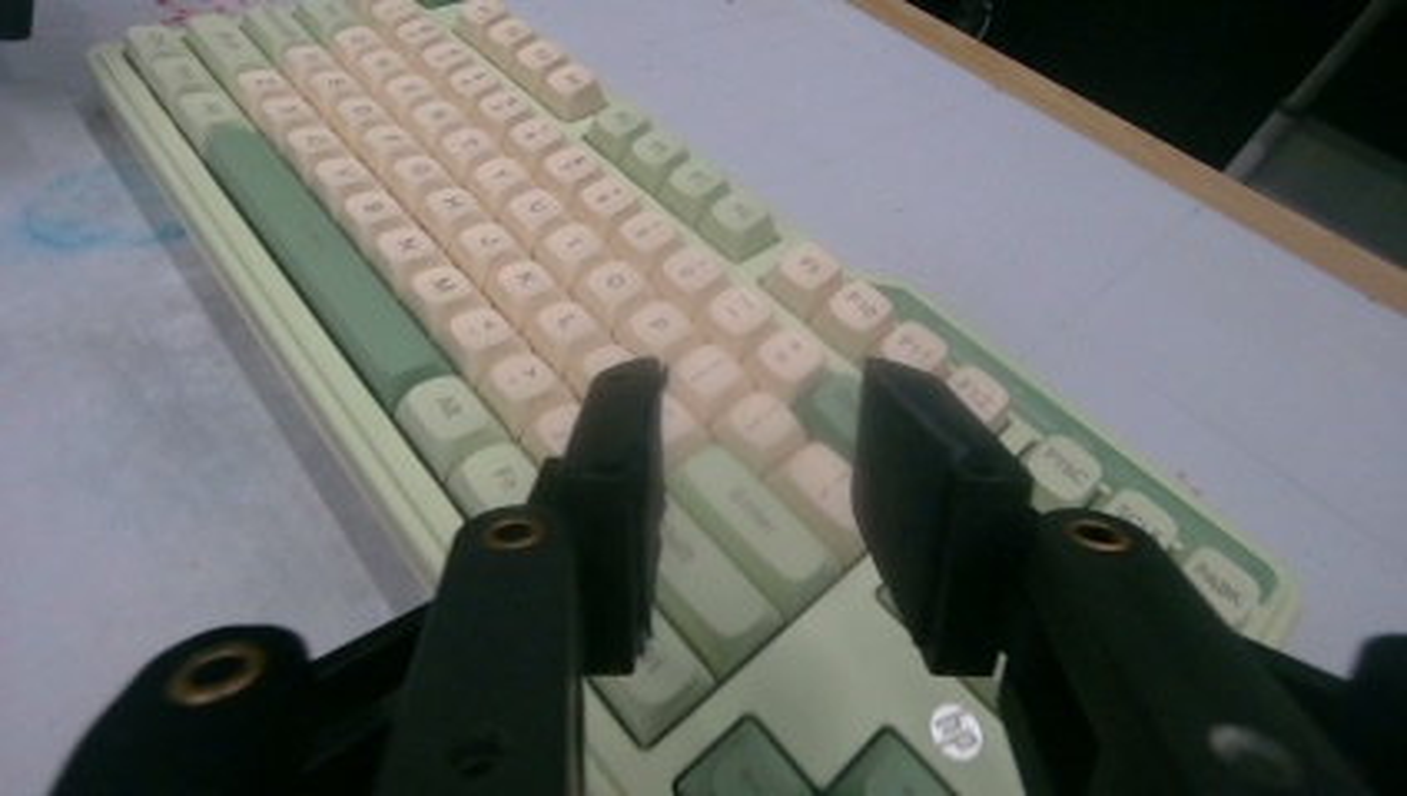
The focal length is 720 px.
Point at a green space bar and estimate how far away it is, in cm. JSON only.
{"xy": [389, 349], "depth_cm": 17.0}
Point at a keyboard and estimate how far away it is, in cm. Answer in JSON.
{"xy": [472, 237], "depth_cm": 19.8}
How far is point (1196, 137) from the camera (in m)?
1.399
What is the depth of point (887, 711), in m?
0.139
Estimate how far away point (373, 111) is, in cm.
23.0
